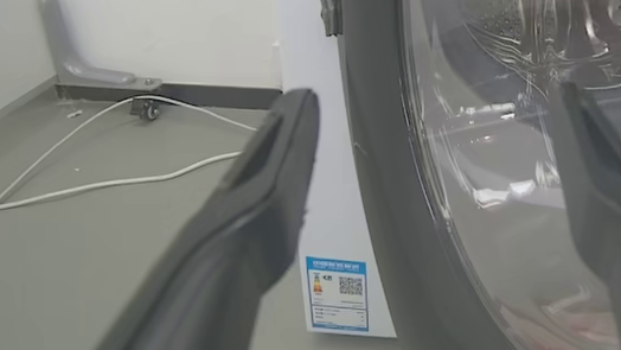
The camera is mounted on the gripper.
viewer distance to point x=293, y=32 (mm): 534
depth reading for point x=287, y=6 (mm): 519
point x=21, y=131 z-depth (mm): 1315
